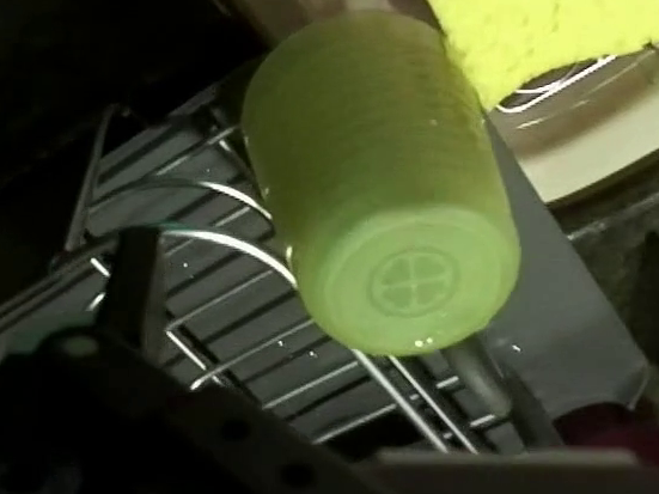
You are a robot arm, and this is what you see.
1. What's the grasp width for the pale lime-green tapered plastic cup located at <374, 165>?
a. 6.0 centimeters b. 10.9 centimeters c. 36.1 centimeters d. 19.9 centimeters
a
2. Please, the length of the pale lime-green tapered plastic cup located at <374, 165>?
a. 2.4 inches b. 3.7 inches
b
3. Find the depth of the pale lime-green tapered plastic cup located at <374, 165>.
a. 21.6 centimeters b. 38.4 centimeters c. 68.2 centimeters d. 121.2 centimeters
a
